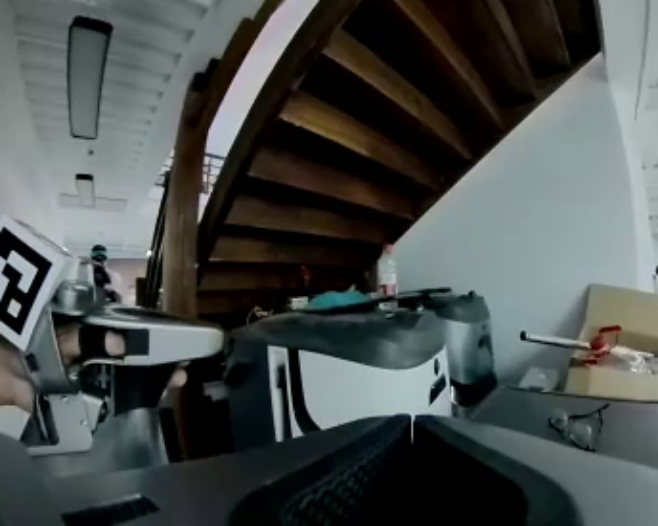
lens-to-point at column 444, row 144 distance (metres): 1.41
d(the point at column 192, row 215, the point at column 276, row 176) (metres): 0.53
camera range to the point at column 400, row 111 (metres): 1.18
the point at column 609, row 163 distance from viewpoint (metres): 1.04
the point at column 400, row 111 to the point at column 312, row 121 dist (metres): 0.39
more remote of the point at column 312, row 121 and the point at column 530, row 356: point at column 530, row 356
